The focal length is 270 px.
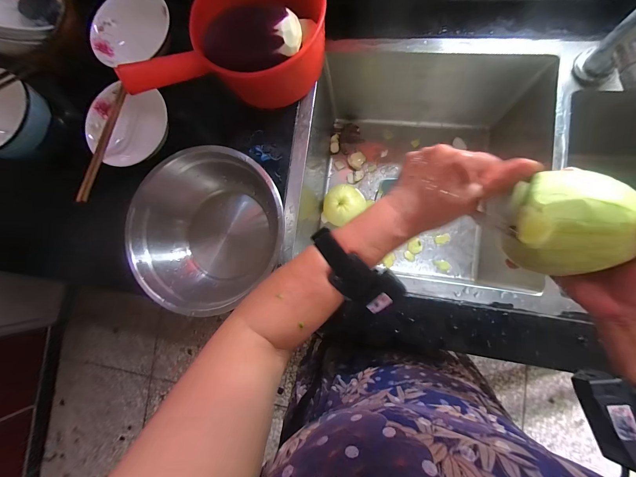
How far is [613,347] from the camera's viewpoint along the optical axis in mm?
246

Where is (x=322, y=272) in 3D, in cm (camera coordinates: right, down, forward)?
(0.4, 3.2, 25.3)

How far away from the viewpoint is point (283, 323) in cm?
24.6

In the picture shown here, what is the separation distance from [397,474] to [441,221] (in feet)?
0.623

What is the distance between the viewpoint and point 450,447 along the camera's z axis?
0.499 feet

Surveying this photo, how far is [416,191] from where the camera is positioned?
9.91 inches

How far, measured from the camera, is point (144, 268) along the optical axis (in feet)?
1.271

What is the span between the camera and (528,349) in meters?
0.367

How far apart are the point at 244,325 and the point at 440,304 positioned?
0.288 metres

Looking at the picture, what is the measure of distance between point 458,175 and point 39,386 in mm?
1797

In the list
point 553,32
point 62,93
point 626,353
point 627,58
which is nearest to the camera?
point 626,353

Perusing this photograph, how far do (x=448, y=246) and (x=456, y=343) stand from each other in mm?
261

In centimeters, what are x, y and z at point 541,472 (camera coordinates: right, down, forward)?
(11.8, 12.3, 14.1)

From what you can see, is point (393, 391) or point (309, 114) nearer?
point (393, 391)

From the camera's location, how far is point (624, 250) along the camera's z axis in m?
0.206

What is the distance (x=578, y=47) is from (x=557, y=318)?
0.387 m

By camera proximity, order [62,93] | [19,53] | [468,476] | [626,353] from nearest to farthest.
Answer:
[468,476] < [626,353] < [19,53] < [62,93]

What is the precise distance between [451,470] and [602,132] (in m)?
0.809

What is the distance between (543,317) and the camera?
1.203 ft

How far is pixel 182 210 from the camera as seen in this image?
0.431m

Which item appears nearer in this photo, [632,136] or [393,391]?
[393,391]

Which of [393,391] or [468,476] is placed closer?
[468,476]

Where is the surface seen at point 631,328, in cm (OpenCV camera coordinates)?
(27.5, 7.8, 23.5)
